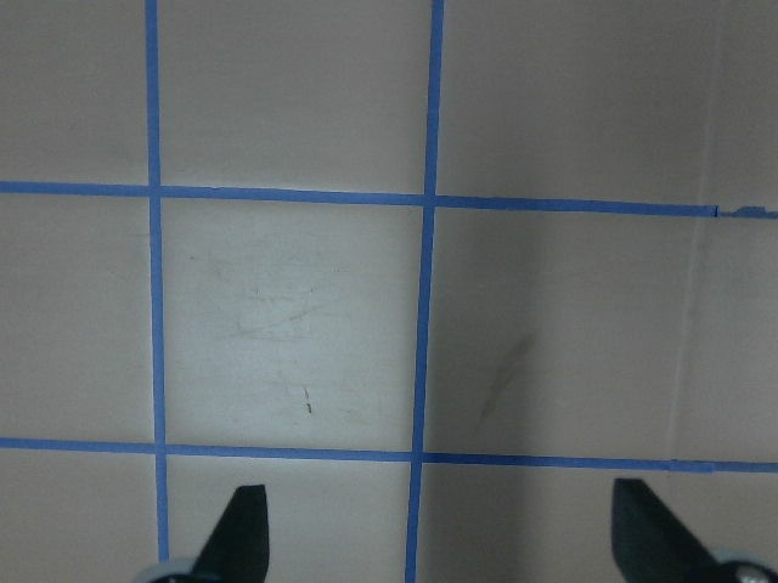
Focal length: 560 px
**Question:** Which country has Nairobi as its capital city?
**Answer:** Kenya

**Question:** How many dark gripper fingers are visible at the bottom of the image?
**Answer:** Two dark gripper fingers are visible.

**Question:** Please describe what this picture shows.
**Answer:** The picture shows a plain greyish surface marked with a grid of blue lines and a few faint smudges, with dark gripper fingers visible along the bottom edge.

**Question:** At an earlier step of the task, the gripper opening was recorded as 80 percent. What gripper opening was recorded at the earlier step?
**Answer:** The recorded gripper opening was 80 percent.

